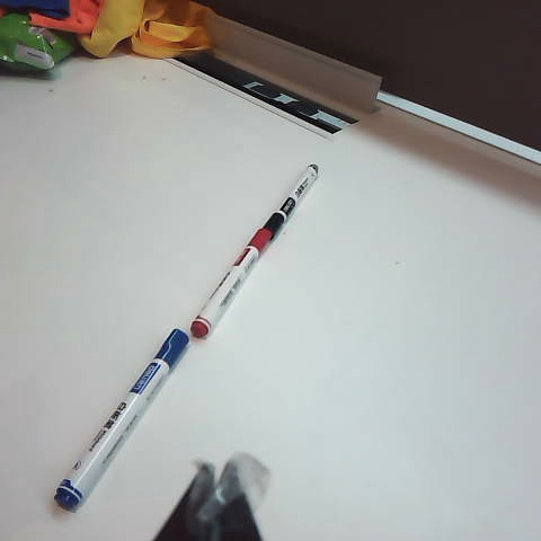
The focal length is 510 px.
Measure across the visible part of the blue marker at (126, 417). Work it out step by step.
Actual span ≈ 14.3 cm
Opposite edges: (61, 506), (186, 336)
Span in pixels = √((186 − 61)² + (506 − 336)²) = 211 px
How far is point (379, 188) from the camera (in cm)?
60.7
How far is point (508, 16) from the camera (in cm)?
59.3
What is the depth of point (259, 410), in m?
0.37
